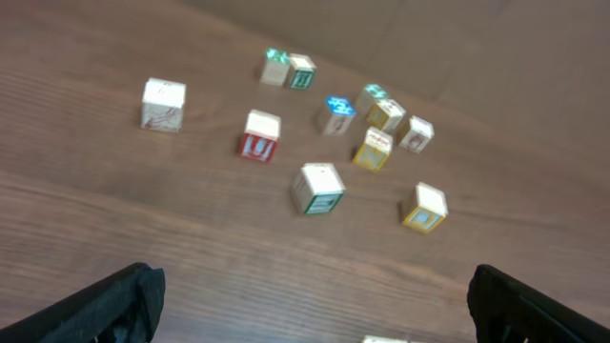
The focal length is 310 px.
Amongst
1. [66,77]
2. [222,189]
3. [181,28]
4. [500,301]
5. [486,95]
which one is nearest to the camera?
[500,301]

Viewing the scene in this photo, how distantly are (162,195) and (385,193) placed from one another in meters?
0.211

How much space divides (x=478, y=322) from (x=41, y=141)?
27.9cm

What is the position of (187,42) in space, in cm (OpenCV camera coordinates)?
(-15.2, -16.6, 39.2)

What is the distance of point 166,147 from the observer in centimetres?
25.7

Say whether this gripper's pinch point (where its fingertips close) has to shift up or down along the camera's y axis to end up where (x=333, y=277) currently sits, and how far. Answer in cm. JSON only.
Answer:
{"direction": "down", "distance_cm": 4.4}

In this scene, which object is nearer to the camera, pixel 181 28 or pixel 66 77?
pixel 66 77

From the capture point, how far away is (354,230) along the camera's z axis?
270mm

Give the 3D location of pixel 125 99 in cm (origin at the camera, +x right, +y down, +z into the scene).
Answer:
(-16.4, -6.6, 27.9)

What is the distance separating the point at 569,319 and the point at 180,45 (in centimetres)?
42.4

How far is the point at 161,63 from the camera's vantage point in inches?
13.37

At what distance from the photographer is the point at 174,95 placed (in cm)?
26.0

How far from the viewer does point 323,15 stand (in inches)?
19.11

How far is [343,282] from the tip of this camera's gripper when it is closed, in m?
0.145

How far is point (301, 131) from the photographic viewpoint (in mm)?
347

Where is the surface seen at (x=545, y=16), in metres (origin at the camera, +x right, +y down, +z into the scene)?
(0.373, -0.243, 0.478)

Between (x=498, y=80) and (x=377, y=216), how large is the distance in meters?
0.431

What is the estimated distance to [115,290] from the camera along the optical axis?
0.079 meters

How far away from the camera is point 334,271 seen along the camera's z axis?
0.233 meters

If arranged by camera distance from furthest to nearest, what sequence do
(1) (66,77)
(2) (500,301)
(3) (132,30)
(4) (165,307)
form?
(3) (132,30)
(1) (66,77)
(4) (165,307)
(2) (500,301)

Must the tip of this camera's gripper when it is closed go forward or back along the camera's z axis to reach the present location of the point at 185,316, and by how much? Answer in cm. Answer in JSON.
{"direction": "forward", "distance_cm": 8.0}

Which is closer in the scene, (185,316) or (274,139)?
(185,316)

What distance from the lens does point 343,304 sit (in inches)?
8.54

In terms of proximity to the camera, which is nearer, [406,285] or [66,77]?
[406,285]

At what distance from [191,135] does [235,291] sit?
148 mm

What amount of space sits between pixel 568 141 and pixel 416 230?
0.576m

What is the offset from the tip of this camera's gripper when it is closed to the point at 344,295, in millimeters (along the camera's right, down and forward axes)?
(28, 55, 127)
